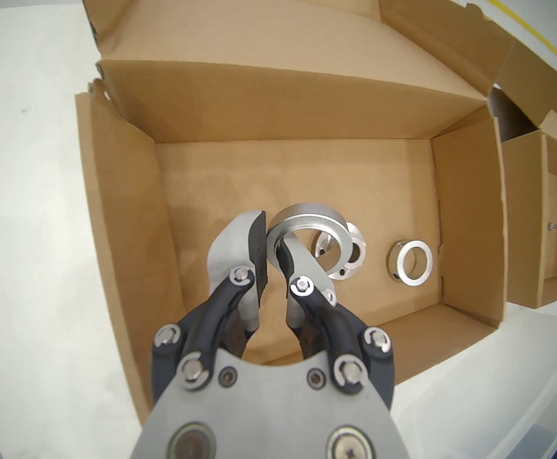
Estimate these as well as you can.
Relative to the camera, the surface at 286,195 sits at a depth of 8 inches.
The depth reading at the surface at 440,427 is 11 inches.
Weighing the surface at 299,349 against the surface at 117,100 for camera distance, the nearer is the surface at 117,100.
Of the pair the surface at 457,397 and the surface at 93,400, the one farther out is the surface at 457,397.
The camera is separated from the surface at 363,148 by 8 inches.
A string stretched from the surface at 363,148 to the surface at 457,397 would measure 15 inches.
